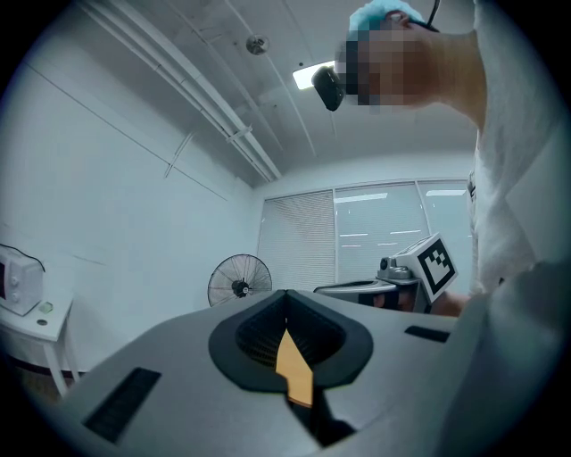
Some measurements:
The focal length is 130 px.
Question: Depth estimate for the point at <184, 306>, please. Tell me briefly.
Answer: Along the camera's viewing axis, the point at <184, 306> is 115 centimeters out.

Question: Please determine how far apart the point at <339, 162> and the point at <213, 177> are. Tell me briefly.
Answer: The 3D distance between the point at <339, 162> and the point at <213, 177> comes to 185 centimeters.

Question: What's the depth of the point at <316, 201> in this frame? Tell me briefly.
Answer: Seen from the camera, the point at <316, 201> lies at a depth of 185 centimeters.

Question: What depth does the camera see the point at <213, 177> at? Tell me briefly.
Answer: The estimated depth of the point at <213, 177> from the camera is 165 centimeters.

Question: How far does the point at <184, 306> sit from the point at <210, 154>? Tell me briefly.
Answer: Straight-line distance, the point at <210, 154> to the point at <184, 306>: 192 centimeters.

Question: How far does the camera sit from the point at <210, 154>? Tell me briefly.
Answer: The z-distance from the camera to the point at <210, 154> is 159 centimeters.

